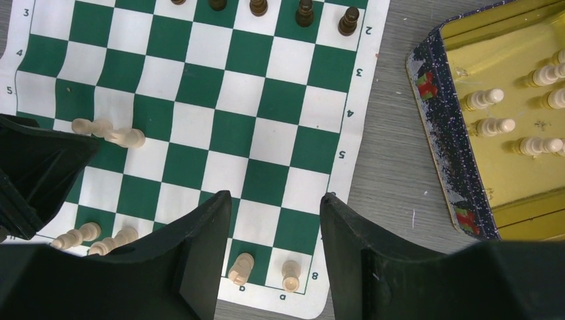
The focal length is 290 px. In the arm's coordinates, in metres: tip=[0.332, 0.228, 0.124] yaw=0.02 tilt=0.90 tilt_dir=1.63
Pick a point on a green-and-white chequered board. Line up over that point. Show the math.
Green-and-white chequered board: at (240, 87)
Going straight down, the gripper lands at: (281, 186)
Gap right in the picture ≈ -0.035 m
Gap up in the picture ≈ 0.088 m
Picture right, in the arm's axes = (cos(yaw), sin(yaw)) = (cos(0.02), sin(0.02)) = (1.000, 0.020)
Picture up, in the arm's axes = (-sin(yaw), cos(yaw)) = (-0.020, 1.000)
Move = gap right × picture right + gap up × picture up = -0.035 × (1.000, 0.020) + 0.088 × (-0.020, 1.000) = (-0.037, 0.087) m
Target = tip + move = (0.332, 0.228) + (-0.037, 0.087) = (0.295, 0.315) m
Distance to move = √((-0.037)² + 0.087²) = 0.095 m
Already lined up (within 0.02 m)? 0.095 ≥ 0.02, so no
